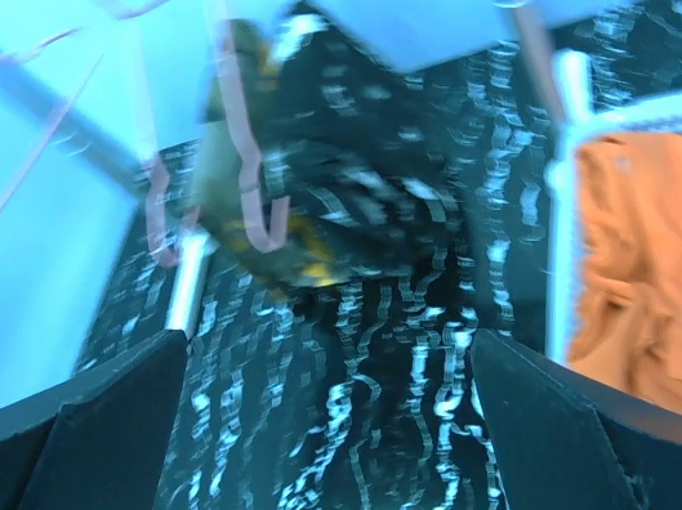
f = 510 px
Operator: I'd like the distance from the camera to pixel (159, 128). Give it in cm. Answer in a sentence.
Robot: Looking through the camera, pixel (159, 128) is about 101.1 cm away.
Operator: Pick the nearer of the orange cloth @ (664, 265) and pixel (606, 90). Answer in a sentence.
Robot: Of the orange cloth @ (664, 265) and pixel (606, 90), the one in front from the camera's view is the orange cloth @ (664, 265).
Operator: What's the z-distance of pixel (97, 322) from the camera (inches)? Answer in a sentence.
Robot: Seen from the camera, pixel (97, 322) lies at a depth of 35.0 in.
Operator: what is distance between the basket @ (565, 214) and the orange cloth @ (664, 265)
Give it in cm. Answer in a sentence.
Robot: A straight line from the basket @ (565, 214) to the orange cloth @ (664, 265) would be 8.7 cm long.
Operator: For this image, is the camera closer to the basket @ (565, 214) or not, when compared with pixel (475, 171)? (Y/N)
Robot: Y
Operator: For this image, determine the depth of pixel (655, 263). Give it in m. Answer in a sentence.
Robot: Seen from the camera, pixel (655, 263) lies at a depth of 0.413 m.
